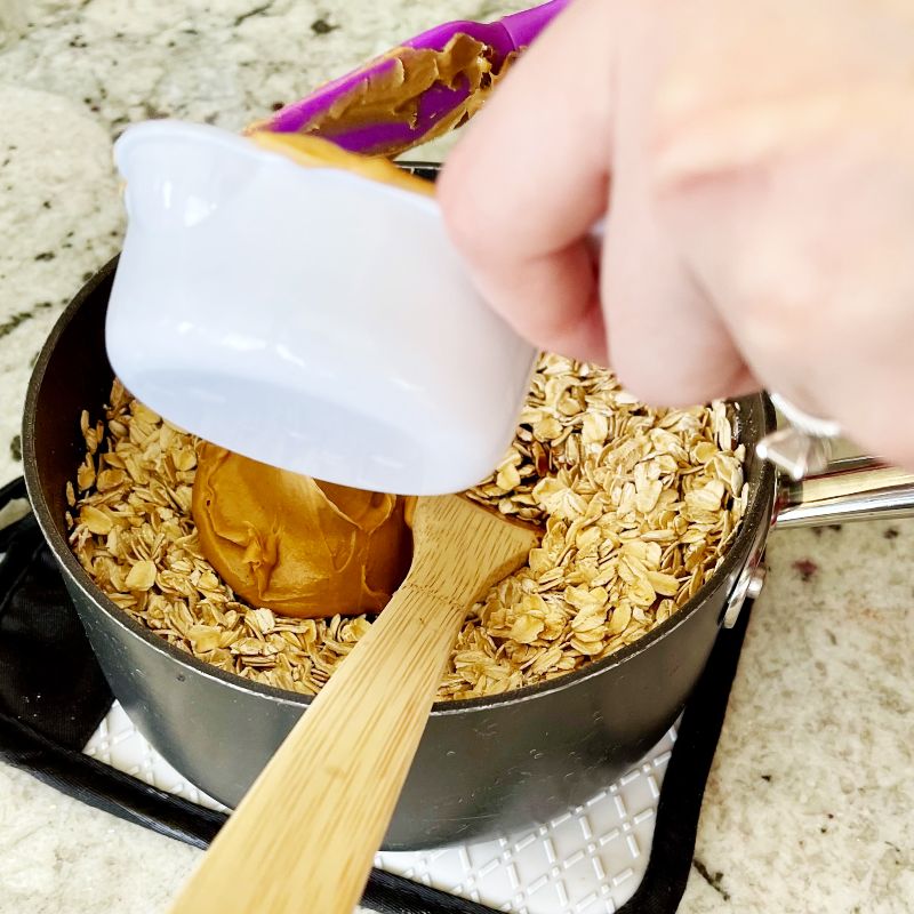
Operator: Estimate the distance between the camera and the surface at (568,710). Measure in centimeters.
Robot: 36.9
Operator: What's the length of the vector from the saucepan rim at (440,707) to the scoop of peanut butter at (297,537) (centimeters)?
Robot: 10.1
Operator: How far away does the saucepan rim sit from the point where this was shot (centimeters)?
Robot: 35.8
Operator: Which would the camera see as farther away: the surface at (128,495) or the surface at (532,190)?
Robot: surface at (128,495)
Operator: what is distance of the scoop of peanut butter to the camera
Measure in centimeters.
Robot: 44.2
